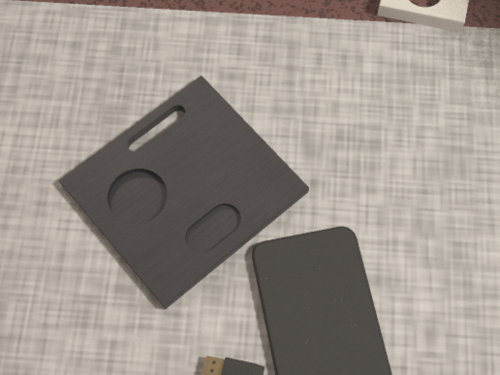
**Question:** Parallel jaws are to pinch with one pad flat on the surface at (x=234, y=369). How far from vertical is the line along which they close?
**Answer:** 0 deg.

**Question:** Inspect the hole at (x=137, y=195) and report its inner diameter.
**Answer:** 4.1 cm.

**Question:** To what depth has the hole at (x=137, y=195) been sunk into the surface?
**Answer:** 0.6 cm.

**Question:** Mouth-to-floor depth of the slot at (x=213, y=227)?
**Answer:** 0.4 cm.

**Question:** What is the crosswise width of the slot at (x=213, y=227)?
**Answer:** 2.2 cm.

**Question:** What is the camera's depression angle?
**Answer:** 68 deg.

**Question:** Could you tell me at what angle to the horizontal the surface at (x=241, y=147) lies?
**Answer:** 0 deg.

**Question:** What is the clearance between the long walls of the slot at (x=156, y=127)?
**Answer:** 1.1 cm.

